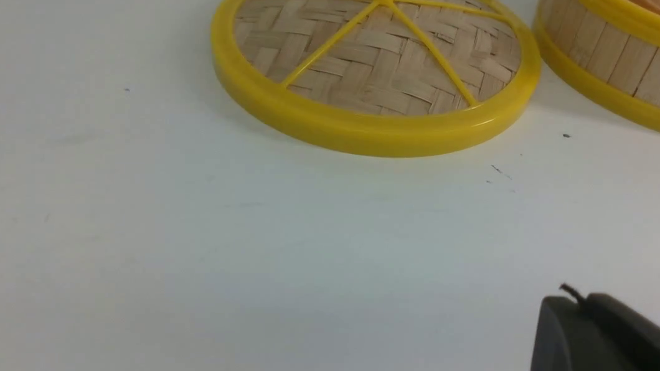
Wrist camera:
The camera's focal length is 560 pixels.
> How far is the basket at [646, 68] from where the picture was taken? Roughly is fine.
13 inches
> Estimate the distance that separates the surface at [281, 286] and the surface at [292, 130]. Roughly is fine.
4 inches
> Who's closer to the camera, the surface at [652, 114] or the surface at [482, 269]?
the surface at [482, 269]
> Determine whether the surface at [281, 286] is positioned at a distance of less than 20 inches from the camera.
yes
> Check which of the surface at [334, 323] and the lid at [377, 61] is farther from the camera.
the lid at [377, 61]
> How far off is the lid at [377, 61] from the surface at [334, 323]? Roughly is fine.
6 inches
